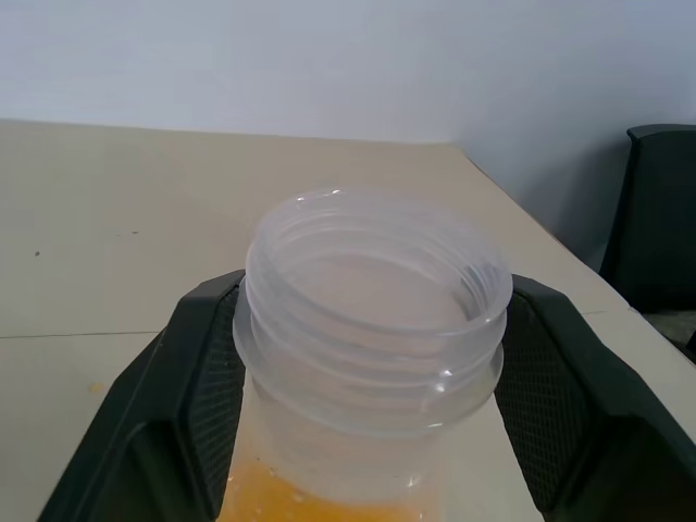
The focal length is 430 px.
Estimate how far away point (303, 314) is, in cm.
6.9
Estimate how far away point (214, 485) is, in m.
0.066
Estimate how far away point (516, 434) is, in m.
0.076
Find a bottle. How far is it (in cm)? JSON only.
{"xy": [346, 363], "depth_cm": 6.7}
